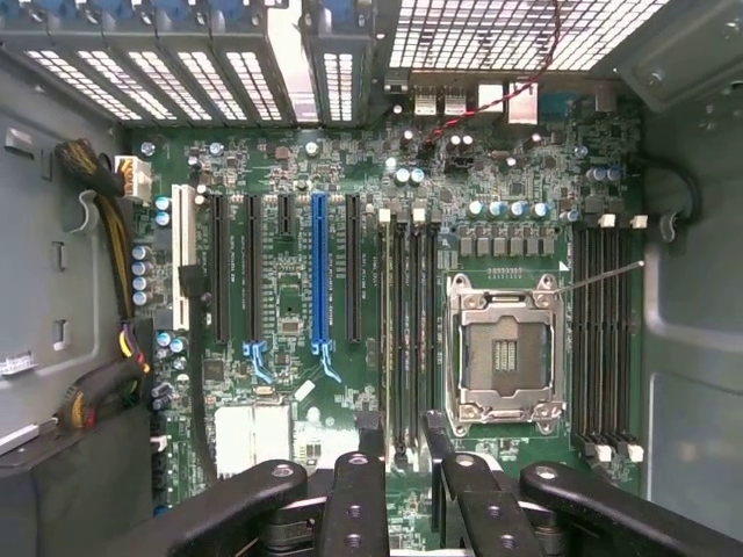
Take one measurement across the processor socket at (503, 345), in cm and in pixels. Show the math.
Real size: about 8.3 cm
Edges: (503, 290), (504, 422)
Size in the image = sqrt((504 - 503)^2 + (422 - 290)^2) = 132 px
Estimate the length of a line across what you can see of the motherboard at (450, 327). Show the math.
Real size: about 30.5 cm
Edges: (156, 348), (639, 314)
Size in the image = sqrt((639 - 156)^2 + (348 - 314)^2) = 484 px
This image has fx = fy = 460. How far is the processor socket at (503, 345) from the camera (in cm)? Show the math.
Depth = focal length * real size / size in the image = 460 * 8.3 / 132 = 28.9 cm
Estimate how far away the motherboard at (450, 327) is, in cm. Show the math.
Depth = focal length * real size / size in the image = 460 * 30.5 / 484 = 29.0 cm
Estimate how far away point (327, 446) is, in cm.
28.5
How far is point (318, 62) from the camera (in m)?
0.20
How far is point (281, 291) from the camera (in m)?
0.28
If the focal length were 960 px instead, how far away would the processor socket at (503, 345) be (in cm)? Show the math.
Depth = focal length * real size / size in the image = 960 * 8.3 / 132 = 60.4 cm
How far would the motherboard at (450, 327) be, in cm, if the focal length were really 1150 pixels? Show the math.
Depth = focal length * real size / size in the image = 1150 * 30.5 / 484 = 72.5 cm
